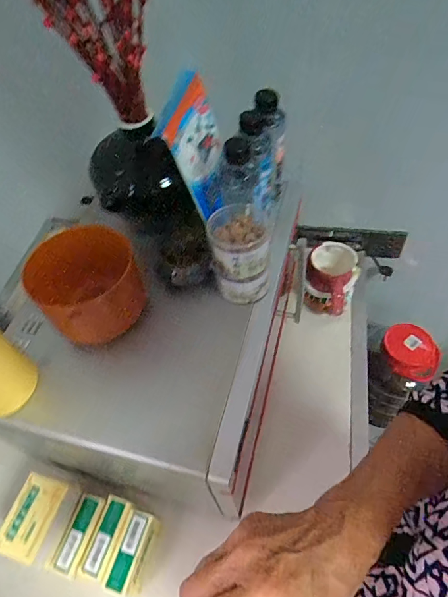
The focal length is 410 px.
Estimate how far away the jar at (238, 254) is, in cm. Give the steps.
Edge pixels: (233, 204), (252, 303)
Physical span ≈ 13.1 cm
Apparent span = sqrt((252 - 233)^2 + (303 - 204)^2) = 101 px
Depth = focal length * physical span / apparent span = 410 * 13.1 / 101 = 53.2 cm
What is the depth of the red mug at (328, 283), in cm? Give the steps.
Edge pixels: (332, 241), (332, 315)
Physical span ≈ 15.4 cm
Apparent span = 315 - 241 = 74 px
Depth = focal length * physical span / apparent span = 410 * 15.4 / 74 = 85.3 cm
